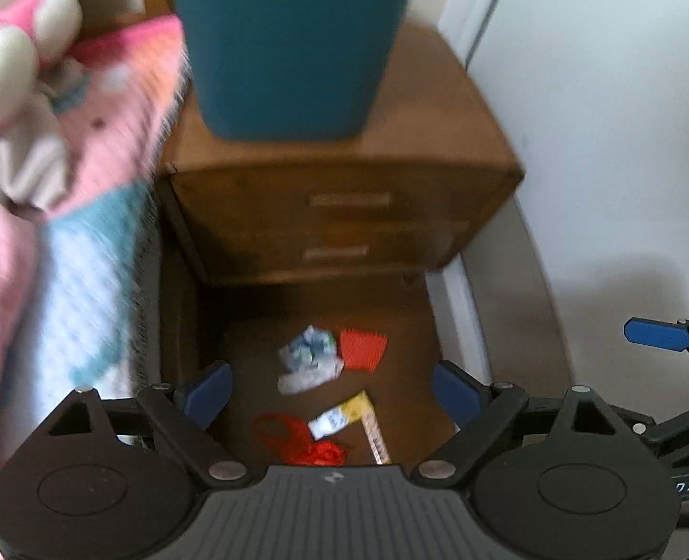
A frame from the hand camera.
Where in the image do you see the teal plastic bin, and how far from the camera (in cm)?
x=288, y=43, 25.4 cm
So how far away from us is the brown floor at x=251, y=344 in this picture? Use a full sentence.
The distance between the lens and the brown floor at x=251, y=344 is 78.1 cm.
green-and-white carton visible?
nope
